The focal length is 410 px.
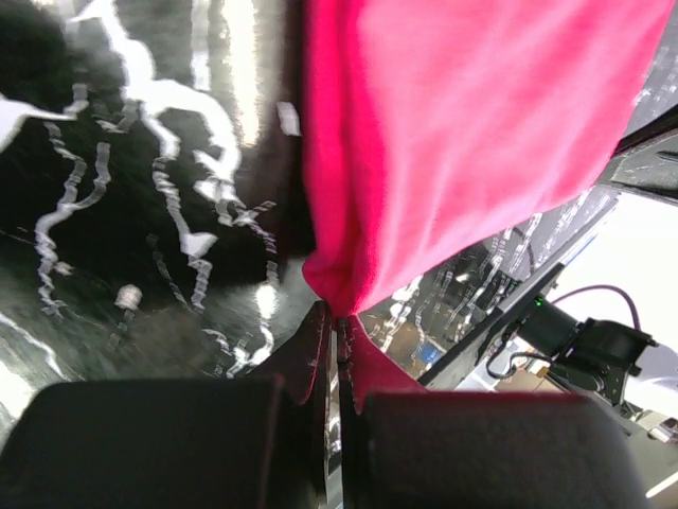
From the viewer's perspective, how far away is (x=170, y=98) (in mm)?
81

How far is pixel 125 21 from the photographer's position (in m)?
0.069

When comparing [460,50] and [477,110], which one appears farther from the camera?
[477,110]

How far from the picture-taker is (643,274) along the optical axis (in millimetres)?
733

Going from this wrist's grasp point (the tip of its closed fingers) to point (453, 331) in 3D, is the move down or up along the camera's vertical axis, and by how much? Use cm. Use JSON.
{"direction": "down", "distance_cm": 4.8}

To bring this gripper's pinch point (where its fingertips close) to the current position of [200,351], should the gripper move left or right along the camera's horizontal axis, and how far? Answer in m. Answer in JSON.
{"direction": "left", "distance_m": 0.043}

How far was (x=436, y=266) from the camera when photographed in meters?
0.244

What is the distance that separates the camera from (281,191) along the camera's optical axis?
118 mm

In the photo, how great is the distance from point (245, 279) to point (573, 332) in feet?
1.684

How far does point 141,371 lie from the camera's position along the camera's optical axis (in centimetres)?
12.0

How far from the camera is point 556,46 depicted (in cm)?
15.5

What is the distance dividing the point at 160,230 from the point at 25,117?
36 mm

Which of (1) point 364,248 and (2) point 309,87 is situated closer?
(2) point 309,87

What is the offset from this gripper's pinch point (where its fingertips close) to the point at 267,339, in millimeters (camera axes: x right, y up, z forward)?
(-26, -12, 10)

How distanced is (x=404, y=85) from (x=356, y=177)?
1.10 inches

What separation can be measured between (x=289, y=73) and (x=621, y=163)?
0.215m

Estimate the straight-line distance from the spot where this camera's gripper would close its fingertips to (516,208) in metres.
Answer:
0.101

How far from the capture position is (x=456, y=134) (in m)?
0.140

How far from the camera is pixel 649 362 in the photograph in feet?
1.495

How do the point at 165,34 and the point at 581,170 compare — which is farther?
the point at 581,170

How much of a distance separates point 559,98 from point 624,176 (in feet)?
0.324

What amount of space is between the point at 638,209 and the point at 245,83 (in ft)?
2.614

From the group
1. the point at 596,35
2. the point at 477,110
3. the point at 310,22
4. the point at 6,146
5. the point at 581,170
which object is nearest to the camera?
the point at 6,146

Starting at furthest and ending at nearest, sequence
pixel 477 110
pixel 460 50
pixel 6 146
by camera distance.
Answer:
pixel 477 110
pixel 460 50
pixel 6 146

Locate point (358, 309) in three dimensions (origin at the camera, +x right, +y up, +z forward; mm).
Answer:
(6, -16, 132)

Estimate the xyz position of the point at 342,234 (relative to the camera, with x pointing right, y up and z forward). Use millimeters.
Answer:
(1, 7, 125)

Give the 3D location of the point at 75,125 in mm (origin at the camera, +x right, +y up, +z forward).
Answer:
(-47, 23, 72)
